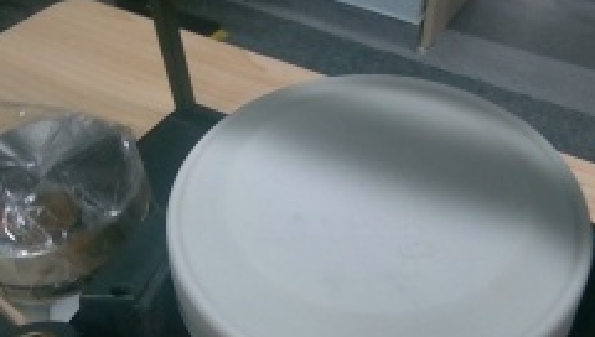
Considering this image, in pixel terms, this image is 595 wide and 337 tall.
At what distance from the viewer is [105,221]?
0.152 meters

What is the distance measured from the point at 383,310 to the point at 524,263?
0.066 ft

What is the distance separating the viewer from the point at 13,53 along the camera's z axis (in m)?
0.455

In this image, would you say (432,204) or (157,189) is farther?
(157,189)

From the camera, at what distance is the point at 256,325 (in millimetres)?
63

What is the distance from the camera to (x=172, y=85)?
34.0 centimetres

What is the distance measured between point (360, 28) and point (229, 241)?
1782mm

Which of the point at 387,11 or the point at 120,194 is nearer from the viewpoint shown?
the point at 120,194

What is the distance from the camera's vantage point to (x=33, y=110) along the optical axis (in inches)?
15.58

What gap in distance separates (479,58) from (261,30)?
705 mm

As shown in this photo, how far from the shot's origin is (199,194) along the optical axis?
0.079m

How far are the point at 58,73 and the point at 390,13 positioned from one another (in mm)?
1427

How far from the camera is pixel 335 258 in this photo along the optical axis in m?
0.069

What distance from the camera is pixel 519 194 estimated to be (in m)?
0.076

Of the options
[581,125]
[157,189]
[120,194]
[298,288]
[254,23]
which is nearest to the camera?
[298,288]

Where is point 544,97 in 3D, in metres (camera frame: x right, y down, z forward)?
(0.709, -0.202, 1.540)

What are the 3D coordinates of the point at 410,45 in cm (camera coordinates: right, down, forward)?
(36.1, -39.1, 173.9)

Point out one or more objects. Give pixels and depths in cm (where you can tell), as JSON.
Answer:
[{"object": "clear jar", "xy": [40, 206]}, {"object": "lid", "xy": [378, 239], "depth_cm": 7.1}]
